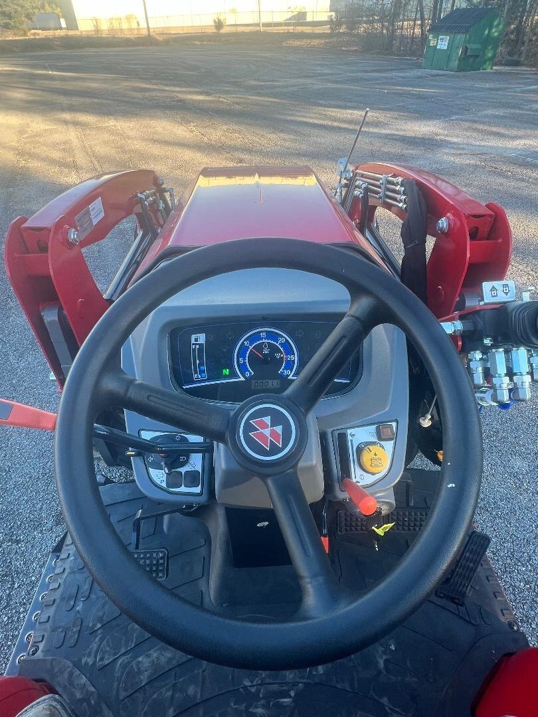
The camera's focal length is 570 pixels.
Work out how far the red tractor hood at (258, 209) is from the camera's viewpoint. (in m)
1.451 m.
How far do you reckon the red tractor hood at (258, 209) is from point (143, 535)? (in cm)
85.1 cm.
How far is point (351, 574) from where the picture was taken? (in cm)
124.7 cm.
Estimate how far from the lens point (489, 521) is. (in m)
1.666 m.
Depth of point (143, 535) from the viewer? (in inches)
52.4 in.
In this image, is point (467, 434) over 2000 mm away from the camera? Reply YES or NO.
NO.
